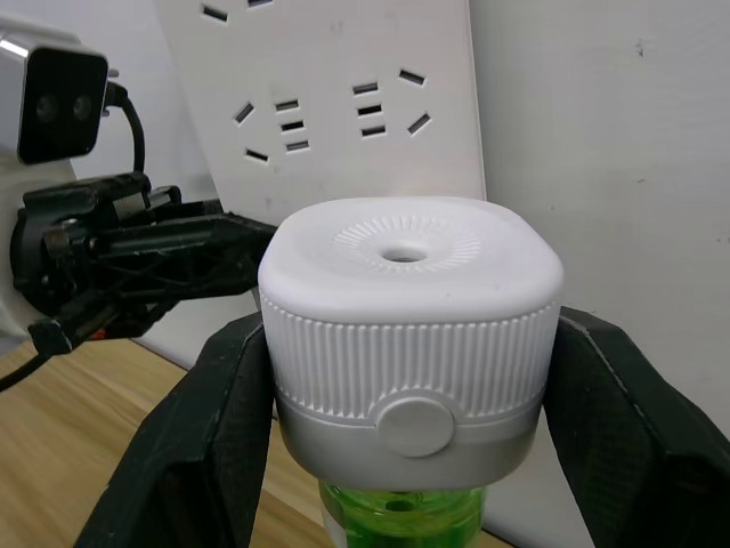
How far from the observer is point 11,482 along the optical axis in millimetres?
369

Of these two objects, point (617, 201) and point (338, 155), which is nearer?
point (338, 155)

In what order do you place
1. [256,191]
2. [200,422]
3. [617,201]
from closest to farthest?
[200,422], [256,191], [617,201]

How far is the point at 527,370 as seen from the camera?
0.245 feet

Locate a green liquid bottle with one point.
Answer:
[400, 510]

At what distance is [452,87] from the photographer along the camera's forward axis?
0.118 metres

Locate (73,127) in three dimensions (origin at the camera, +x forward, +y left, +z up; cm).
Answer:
(15.0, 10.1, 5.2)

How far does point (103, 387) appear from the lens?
0.446 m

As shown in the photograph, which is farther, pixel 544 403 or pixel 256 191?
pixel 256 191

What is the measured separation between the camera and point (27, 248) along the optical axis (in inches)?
5.73

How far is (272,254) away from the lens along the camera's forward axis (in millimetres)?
82

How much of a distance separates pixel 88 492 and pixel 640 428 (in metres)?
0.423

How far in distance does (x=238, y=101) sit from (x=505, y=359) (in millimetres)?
104

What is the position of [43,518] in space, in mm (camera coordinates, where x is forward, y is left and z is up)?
(341, 249, -186)

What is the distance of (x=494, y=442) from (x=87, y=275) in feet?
0.447

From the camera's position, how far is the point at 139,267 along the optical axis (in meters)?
0.145

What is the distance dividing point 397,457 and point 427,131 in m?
0.087

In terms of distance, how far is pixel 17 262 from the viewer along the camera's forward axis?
0.147 metres
